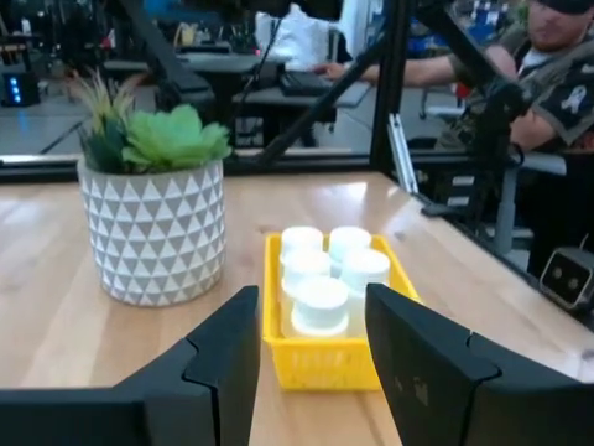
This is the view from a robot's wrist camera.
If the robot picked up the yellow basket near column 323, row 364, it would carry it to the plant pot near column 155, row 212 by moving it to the left in the frame.
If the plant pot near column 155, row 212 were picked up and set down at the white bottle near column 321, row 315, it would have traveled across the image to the right.
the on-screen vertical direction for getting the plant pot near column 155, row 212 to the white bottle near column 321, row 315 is down
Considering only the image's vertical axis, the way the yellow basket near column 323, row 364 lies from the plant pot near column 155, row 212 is down.
